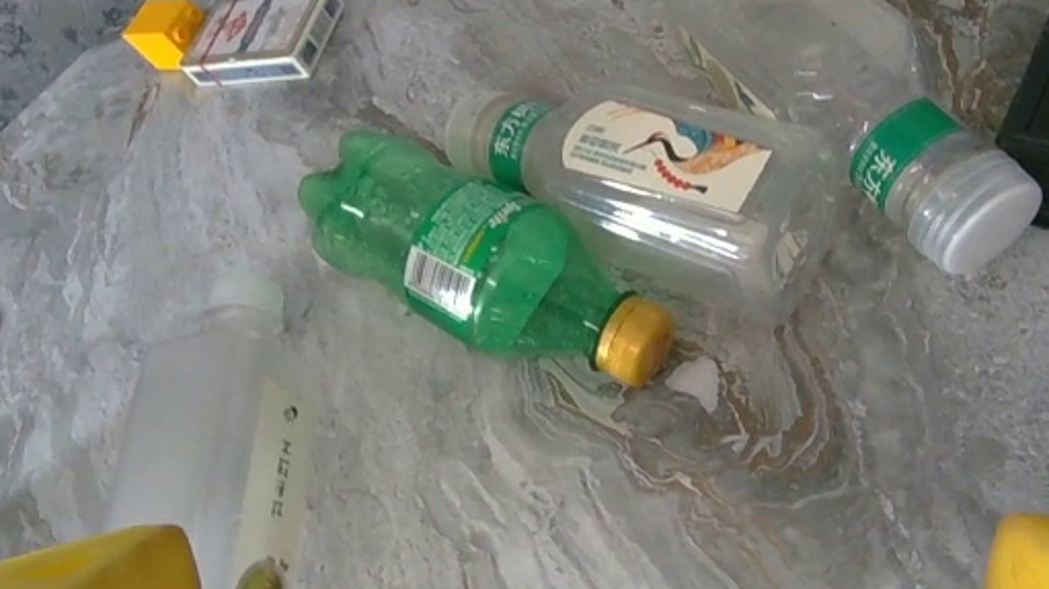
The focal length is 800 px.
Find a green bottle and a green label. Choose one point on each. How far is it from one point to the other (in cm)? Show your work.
Green bottle: pixel (481, 257), depth ≈ 28.4 cm
Green label: pixel (918, 124), depth ≈ 26.4 cm
Gap across the image ≈ 15.3 cm
Depth gap = 28.4 - 26.4 = 2.0 cm
Distance = sqrt(gap across the image^2 + depth gap^2) = sqrt(15.3^2 + 2.0^2) = 15.4 cm
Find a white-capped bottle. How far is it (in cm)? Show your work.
Pixel: (795, 42)
Edges: (824, 136), (909, 25)
Span in the image = sqrt((909 - 824)^2 + (136 - 25)^2) = 140 px
Physical span ≈ 5.1 cm
Depth = focal length * physical span / span in the image = 800 * 5.1 / 140 = 29.1 cm
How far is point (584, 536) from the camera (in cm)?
27.9
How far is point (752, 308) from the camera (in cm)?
27.9
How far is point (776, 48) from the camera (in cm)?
29.2
